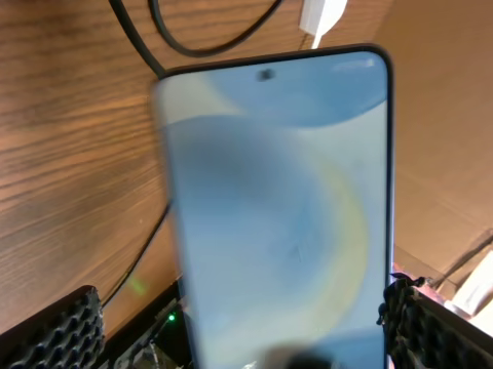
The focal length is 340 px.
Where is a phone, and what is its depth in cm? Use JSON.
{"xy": [276, 121], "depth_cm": 10.9}
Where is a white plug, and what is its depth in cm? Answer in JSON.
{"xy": [312, 22], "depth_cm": 34.2}
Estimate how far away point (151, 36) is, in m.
0.195
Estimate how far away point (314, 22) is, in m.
0.340
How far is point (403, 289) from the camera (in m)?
0.087
